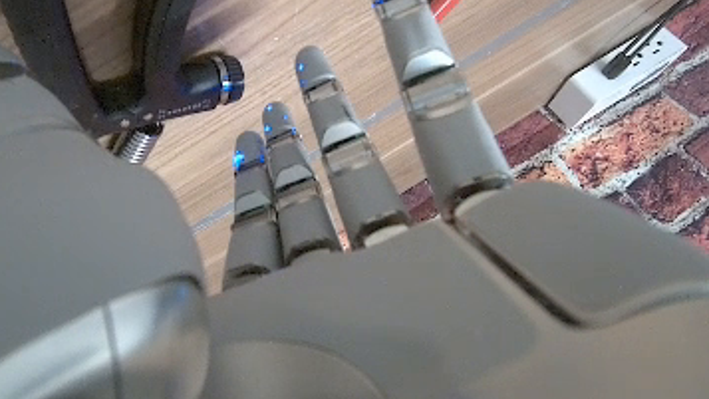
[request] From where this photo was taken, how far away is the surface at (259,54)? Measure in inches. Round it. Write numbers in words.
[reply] Nine inches.
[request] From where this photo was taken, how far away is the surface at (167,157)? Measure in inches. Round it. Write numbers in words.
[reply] Ten inches.
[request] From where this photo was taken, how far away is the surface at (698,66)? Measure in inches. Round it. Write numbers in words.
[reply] Twenty-nine inches.
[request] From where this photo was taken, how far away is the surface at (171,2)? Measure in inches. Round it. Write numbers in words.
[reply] Six inches.
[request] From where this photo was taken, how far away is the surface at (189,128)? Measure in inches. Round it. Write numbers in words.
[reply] Ten inches.
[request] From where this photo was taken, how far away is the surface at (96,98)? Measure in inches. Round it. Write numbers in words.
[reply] Seven inches.
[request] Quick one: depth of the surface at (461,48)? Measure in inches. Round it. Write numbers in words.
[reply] Fifteen inches.
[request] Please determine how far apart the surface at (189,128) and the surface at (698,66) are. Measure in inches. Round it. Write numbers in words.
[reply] Thirty inches.
